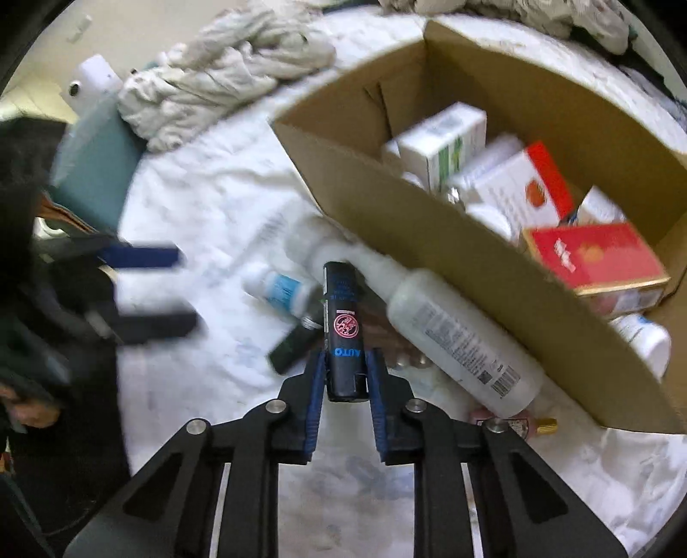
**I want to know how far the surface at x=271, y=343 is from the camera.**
about 177 millimetres

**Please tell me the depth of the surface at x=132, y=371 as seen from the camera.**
about 194 millimetres

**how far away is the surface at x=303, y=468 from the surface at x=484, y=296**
about 146 millimetres

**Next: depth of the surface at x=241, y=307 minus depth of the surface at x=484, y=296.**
about 89 millimetres

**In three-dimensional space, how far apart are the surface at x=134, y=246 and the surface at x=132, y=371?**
about 144 millimetres

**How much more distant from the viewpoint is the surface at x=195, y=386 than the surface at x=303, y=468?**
about 37 millimetres

